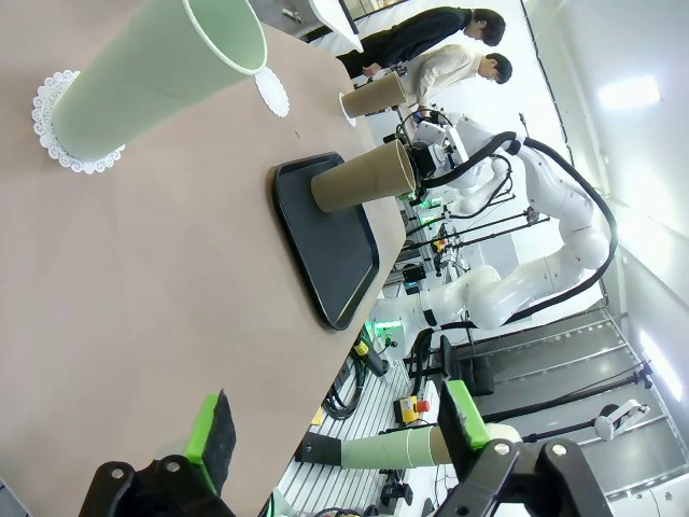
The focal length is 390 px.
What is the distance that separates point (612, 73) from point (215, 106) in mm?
3910

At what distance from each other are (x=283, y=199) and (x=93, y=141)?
1.138 ft

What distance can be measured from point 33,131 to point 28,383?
175 millimetres

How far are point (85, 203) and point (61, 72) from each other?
0.397 ft

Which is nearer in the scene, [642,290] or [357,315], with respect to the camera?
[357,315]

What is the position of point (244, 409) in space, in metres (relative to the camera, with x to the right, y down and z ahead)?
(-0.090, 0.138, 0.354)

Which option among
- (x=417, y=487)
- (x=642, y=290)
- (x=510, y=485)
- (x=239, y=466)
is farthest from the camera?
(x=642, y=290)

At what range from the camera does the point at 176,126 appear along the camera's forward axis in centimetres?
37.8

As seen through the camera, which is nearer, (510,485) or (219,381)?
(510,485)

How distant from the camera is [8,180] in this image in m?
0.186

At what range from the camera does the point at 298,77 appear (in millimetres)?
838

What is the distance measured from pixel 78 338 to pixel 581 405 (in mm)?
3686

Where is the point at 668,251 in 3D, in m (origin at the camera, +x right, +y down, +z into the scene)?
(3.123, -0.149, 2.756)

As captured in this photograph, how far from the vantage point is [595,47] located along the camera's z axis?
2.770 meters

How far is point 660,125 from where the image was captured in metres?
2.343

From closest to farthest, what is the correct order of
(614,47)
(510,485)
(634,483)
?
(510,485)
(634,483)
(614,47)

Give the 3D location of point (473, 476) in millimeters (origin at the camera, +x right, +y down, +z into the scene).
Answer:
(33, 51, 81)

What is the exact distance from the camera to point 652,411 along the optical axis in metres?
2.592

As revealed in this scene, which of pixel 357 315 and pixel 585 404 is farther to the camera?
pixel 585 404

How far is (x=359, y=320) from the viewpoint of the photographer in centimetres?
70.3

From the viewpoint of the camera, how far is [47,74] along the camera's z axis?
224mm

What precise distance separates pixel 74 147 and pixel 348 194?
1.389 feet

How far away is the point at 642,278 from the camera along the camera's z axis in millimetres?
3309
